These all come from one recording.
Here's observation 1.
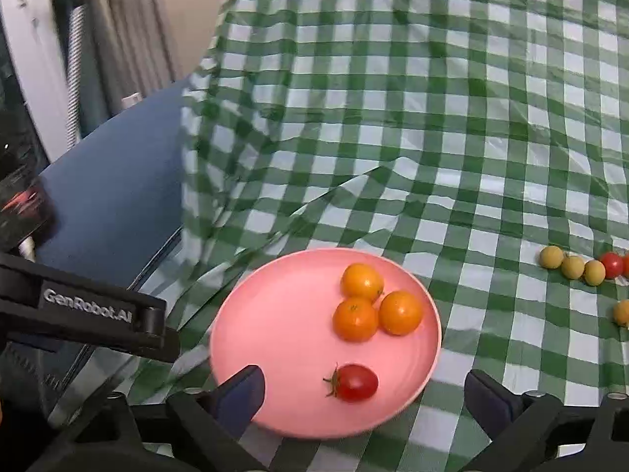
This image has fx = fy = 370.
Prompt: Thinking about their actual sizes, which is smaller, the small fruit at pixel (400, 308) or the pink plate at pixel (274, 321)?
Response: the small fruit

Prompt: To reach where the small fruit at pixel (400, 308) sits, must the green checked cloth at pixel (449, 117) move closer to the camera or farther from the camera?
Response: closer

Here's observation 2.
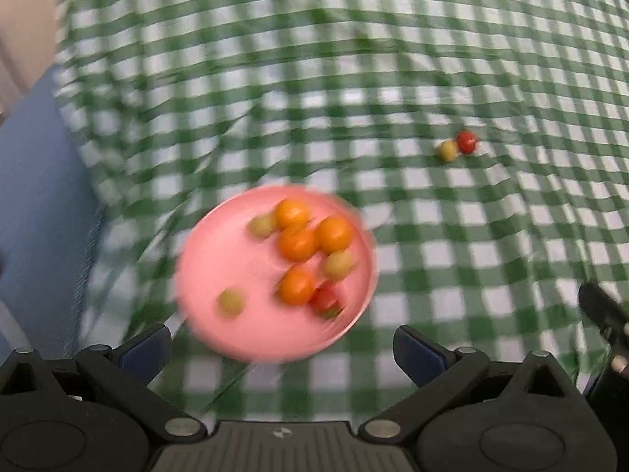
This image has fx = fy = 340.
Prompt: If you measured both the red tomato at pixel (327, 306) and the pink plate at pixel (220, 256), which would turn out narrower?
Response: the red tomato

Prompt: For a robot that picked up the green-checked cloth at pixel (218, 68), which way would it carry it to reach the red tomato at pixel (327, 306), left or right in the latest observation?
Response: right

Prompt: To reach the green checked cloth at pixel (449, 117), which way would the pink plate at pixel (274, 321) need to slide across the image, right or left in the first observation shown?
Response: right

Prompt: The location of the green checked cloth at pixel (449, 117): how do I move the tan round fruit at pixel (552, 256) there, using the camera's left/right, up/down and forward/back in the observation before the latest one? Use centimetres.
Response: 8.2cm to the left, 21.0cm up, 11.9cm forward

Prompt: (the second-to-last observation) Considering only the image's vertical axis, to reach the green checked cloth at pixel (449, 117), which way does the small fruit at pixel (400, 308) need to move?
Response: up

